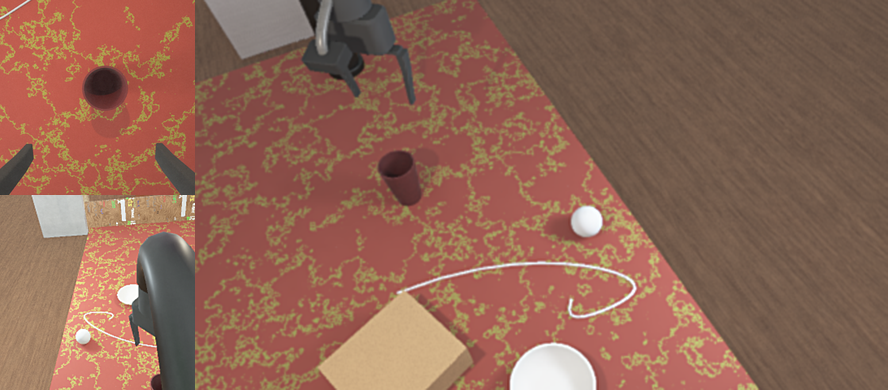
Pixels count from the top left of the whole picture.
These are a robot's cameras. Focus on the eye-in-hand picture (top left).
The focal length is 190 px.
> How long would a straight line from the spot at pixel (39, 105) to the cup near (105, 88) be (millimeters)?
Roughly 146 mm.
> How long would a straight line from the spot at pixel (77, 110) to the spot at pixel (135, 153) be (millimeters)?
Roughly 164 mm.
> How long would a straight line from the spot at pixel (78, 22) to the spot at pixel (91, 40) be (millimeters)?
Roughly 43 mm.
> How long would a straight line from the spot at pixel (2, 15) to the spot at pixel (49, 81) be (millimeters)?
Roughly 158 mm.
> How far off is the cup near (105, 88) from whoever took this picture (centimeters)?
Roughly 38.7 cm.
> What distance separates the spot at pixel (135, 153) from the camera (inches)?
Roughly 16.7 in.
